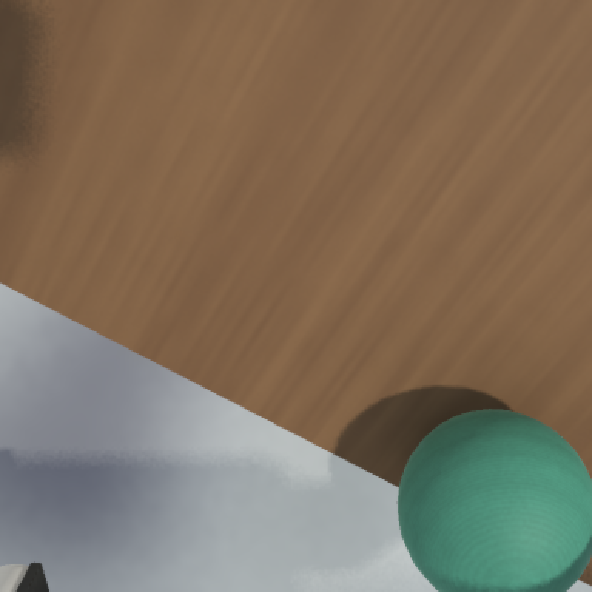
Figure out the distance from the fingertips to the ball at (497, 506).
Approx. 2.8 cm
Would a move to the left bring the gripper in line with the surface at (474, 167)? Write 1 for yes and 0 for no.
0
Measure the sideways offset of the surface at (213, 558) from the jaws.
Left 3.5 cm
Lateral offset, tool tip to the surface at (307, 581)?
Left 1.1 cm
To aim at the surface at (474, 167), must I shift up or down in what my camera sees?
Up
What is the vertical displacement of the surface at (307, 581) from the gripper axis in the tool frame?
Down 4.8 cm
